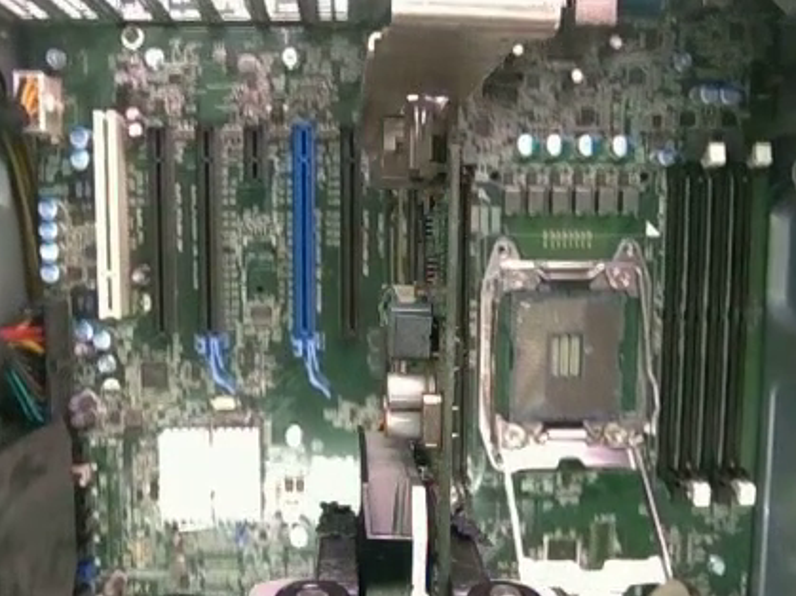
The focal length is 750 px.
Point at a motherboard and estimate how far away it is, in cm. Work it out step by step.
Location: (244, 276)
Edges: (69, 296), (761, 300)
Size in pixels = sqrt((761 - 69)^2 + (300 - 296)^2) = 692 px
Actual size ≈ 30.6 cm
Depth = focal length * actual size / size in pixels = 750 * 30.6 / 692 = 33.2 cm
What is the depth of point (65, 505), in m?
0.304
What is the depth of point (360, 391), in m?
0.333
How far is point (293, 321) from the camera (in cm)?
32.4
